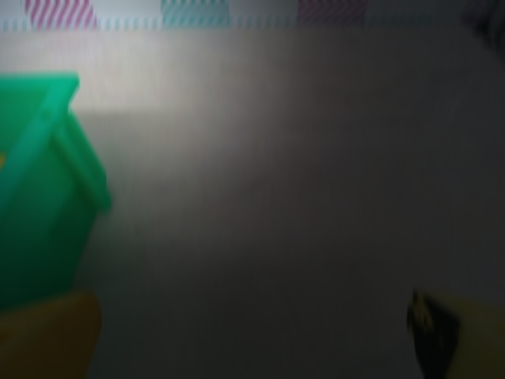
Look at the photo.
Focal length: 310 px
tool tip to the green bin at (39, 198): 110 millimeters.
